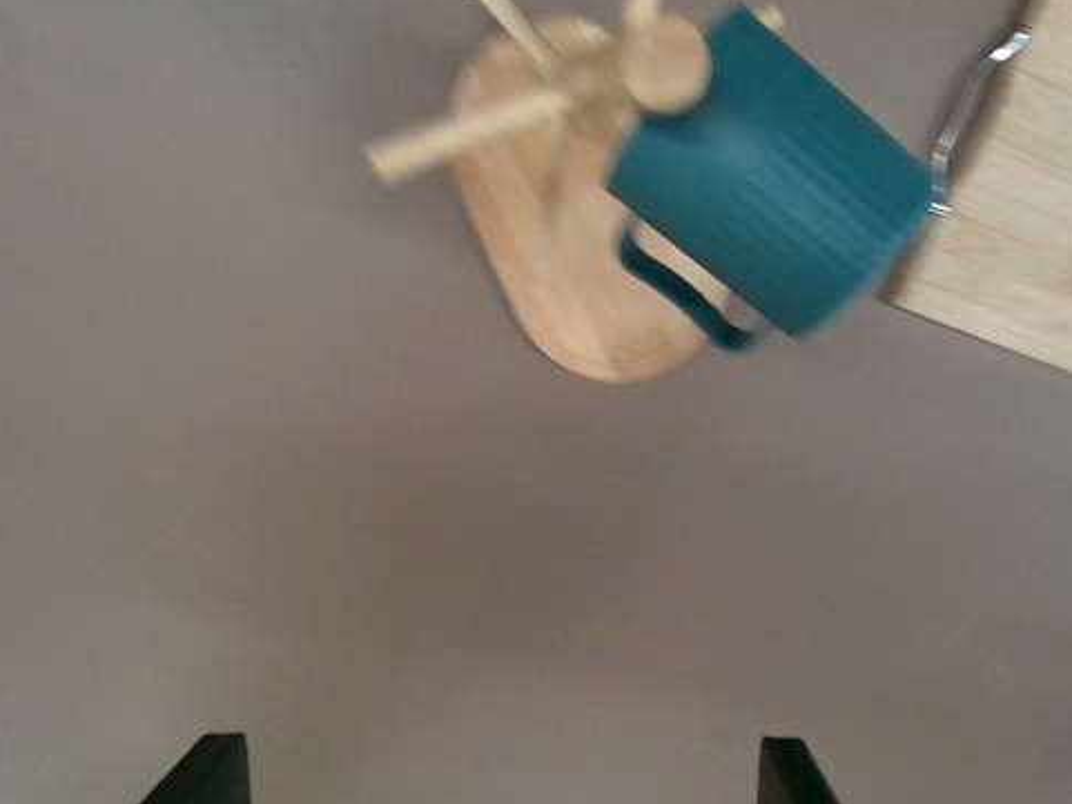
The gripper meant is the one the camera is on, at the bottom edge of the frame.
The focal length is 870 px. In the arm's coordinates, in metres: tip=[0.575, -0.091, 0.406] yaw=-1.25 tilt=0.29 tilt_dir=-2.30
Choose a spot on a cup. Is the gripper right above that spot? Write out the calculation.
Cup: at (783, 161)
Where the gripper would land: (445, 348)
Gap right in the picture ≈ 0.106 m
Gap up in the picture ≈ 0.111 m
Picture right, in the arm's axes = (cos(yaw), sin(yaw)) = (cos(-1.25), sin(-1.25)) = (0.315, -0.949)
Picture up, in the arm's axes = (-sin(yaw), cos(yaw)) = (0.949, 0.315)
Move = gap right × picture right + gap up × picture up = 0.106 × (0.315, -0.949) + 0.111 × (0.949, 0.315) = (0.139, -0.066) m
New position = tip + move = (0.575, -0.091) + (0.139, -0.066) = (0.714, -0.157) m
Distance to move = √(0.139² + (-0.066)²) = 0.154 m
Lined up (within 0.02 m)? 0.154 ≥ 0.02, so no
